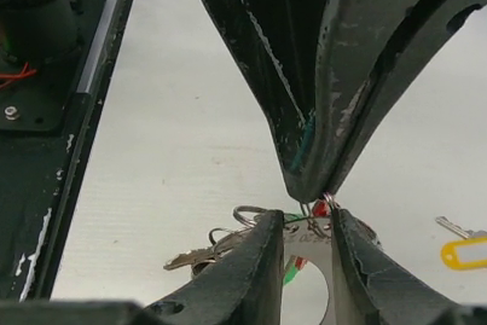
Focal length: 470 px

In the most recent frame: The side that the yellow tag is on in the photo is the right.
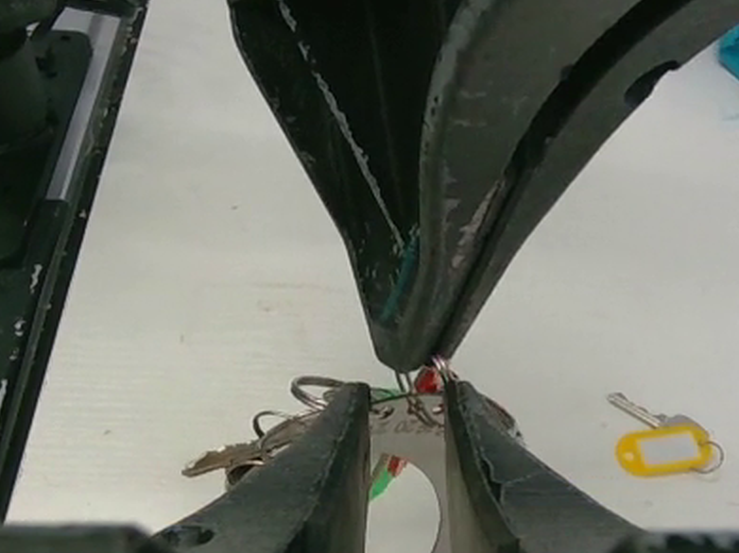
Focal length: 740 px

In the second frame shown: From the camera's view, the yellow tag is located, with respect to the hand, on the right.
